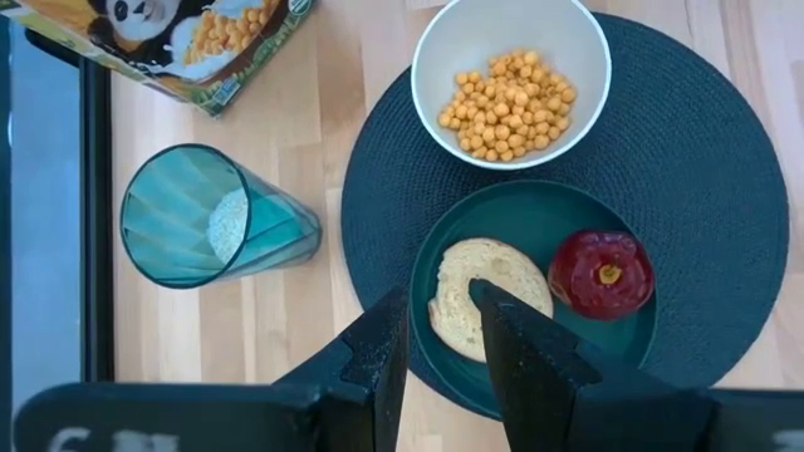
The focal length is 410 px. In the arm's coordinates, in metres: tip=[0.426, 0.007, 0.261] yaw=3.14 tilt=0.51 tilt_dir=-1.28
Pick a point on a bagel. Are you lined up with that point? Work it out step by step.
Bagel: at (456, 279)
Spot straight below the gripper: (464, 291)
Offset right in the image ≈ -0.007 m
Offset up in the image ≈ 0.011 m
Image right, in the arm's axes = (cos(yaw), sin(yaw)) = (cos(3.14), sin(3.14)) = (-1.000, 0.002)
Image up, in the arm's axes = (-sin(yaw), cos(yaw)) = (-0.002, -1.000)
Move = offset right × image right + offset up × image up = -0.007 × (-1.000, 0.002) + 0.011 × (-0.002, -1.000) = (0.007, -0.011) m
New position = tip + move = (0.426, 0.007) + (0.007, -0.011) = (0.433, -0.004) m
Length of the move = √(0.007² + (-0.011)²) = 0.013 m
Lined up (within 0.02 m)? 0.013 < 0.02, so yes
